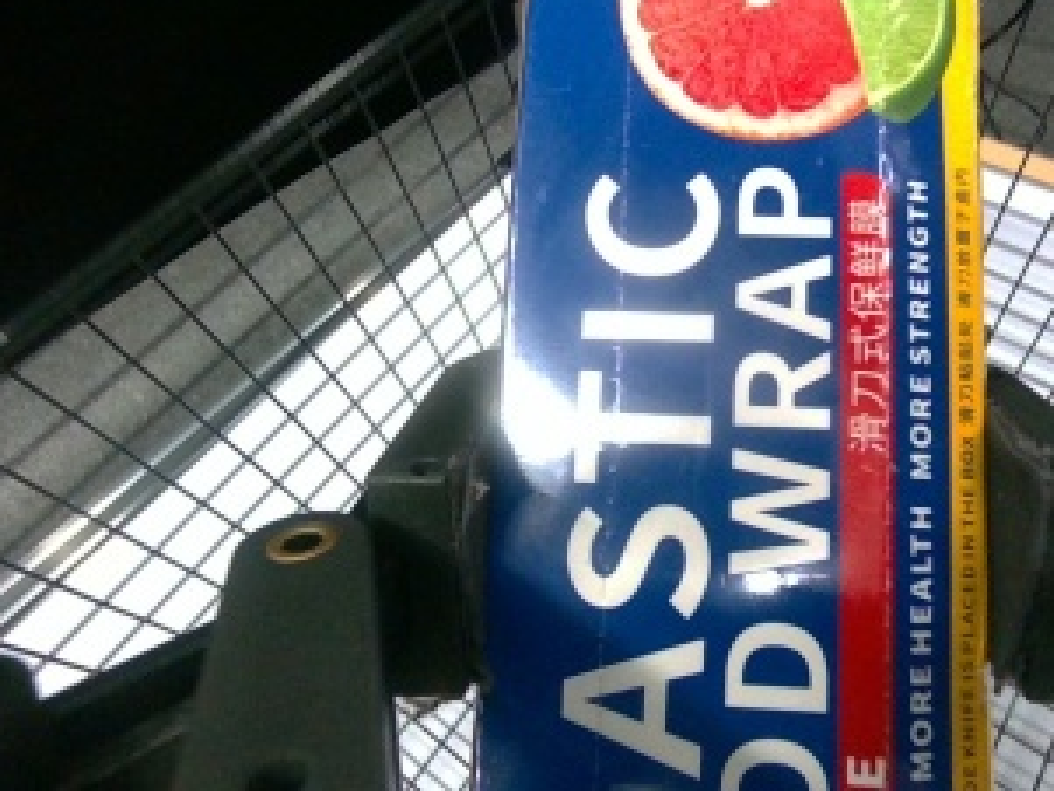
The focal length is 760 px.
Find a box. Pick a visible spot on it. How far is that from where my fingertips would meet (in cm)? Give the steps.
Where the fingertips would meet: at (703, 414), depth ≈ 11.2 cm
Box: at (733, 617), depth ≈ 6.5 cm
Forward = object depth - fingertip depth = 6.5 - 11.2 = -4.7 cm
Right of the fingertips ≈ -0.1 cm
Down from the fingertips ≈ 1.5 cm
Straight-line distance = √(forward² + right² + down²) = √((-4.7)² + (-0.1)² + 1.5²) = 4.9 cm
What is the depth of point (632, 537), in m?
0.066
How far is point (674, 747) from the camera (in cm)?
6.4
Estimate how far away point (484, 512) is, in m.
0.067
